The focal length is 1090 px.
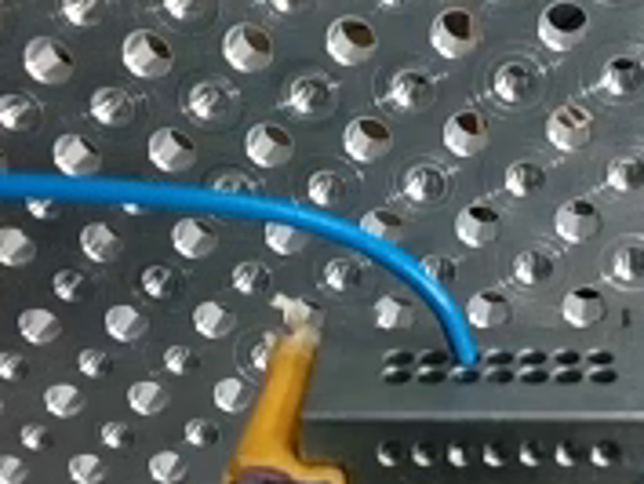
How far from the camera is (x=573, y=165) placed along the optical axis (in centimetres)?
20.7

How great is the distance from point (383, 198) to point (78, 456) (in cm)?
10.5

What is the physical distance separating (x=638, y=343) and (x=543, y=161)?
0.285ft

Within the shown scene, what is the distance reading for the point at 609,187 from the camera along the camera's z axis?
0.21 meters

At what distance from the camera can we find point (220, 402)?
0.837 ft

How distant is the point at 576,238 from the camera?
21.5cm

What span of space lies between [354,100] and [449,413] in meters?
0.10

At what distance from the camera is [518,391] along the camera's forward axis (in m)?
0.12

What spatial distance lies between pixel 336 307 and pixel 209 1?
0.07 metres

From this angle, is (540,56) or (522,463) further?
(540,56)

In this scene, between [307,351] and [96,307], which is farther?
[96,307]

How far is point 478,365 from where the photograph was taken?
125mm

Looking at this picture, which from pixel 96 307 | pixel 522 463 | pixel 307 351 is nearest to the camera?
pixel 522 463

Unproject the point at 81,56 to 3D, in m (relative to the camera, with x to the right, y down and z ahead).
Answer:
(-0.046, -0.036, 0.221)

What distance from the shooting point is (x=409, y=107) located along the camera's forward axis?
0.688 ft

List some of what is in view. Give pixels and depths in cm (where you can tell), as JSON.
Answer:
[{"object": "black connector", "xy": [496, 405], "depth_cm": 11.8}, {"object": "blue cable", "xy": [70, 191]}]

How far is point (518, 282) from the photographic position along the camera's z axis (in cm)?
22.2

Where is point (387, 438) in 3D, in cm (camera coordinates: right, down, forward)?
(0.7, 2.1, 12.0)
